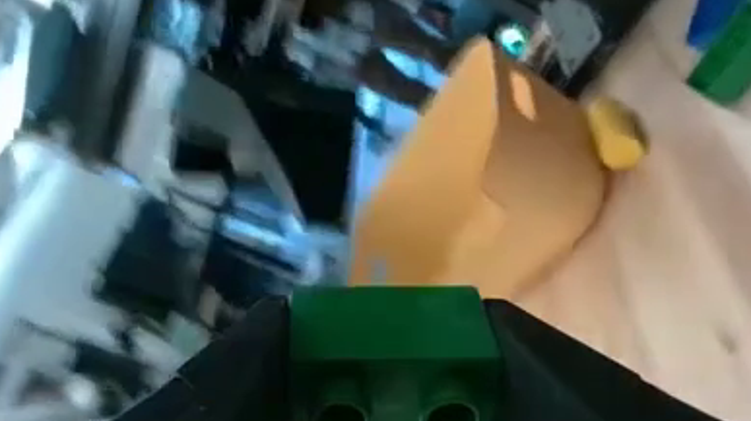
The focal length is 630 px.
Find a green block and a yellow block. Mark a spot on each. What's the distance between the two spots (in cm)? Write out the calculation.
Green block: at (394, 356), depth ≈ 9.0 cm
Yellow block: at (616, 125), depth ≈ 48.3 cm
Offset in the image plane ≈ 23.0 cm
Depth offset = 48.3 - 9.0 = 39.3 cm
Straight-line distance = √(offset in the image plane² + depth offset²) = √(23.0² + 39.3²) = 45.5 cm
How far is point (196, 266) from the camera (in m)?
4.151
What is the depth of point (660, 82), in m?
0.492
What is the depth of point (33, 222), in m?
4.330
